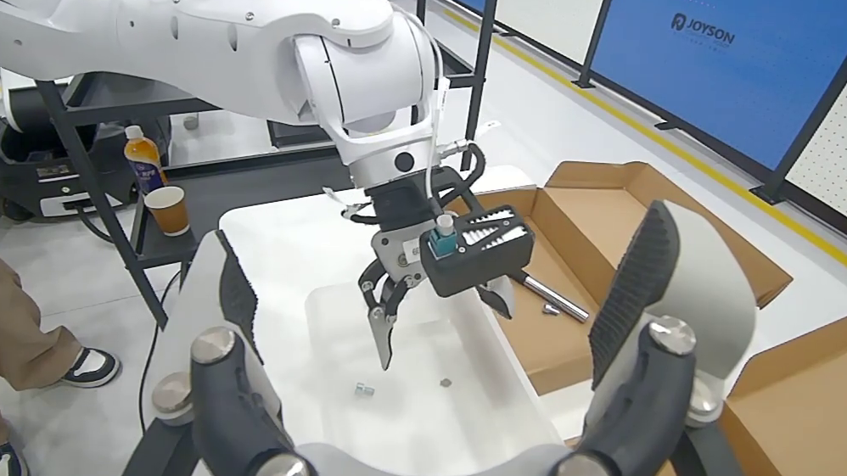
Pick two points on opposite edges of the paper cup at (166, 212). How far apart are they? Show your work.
Actual size ≈ 9.7 cm
Edges: (163, 186), (170, 235)
Size in pixels = √((170 − 163)² + (235 − 186)²) = 49 px
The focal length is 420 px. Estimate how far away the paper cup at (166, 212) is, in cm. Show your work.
Depth = focal length × actual size ÷ size in pixels = 420 × 9.7 ÷ 49 = 83.1 cm
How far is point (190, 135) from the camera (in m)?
1.669
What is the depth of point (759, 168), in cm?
180.5
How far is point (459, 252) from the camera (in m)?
0.239
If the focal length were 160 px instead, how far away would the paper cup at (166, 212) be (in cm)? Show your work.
Depth = focal length × actual size ÷ size in pixels = 160 × 9.7 ÷ 49 = 31.7 cm
